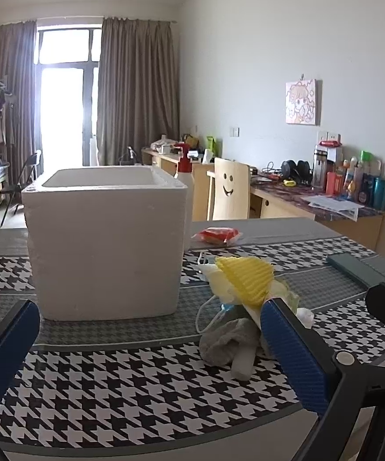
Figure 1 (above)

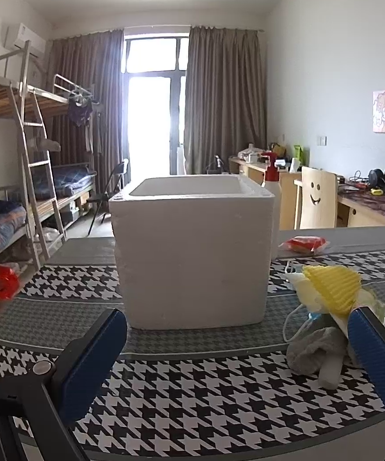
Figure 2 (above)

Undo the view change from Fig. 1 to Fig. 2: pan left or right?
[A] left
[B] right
[B]

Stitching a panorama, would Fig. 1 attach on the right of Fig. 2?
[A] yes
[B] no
[A]

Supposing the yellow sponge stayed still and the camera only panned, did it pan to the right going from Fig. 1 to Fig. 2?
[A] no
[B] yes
[A]

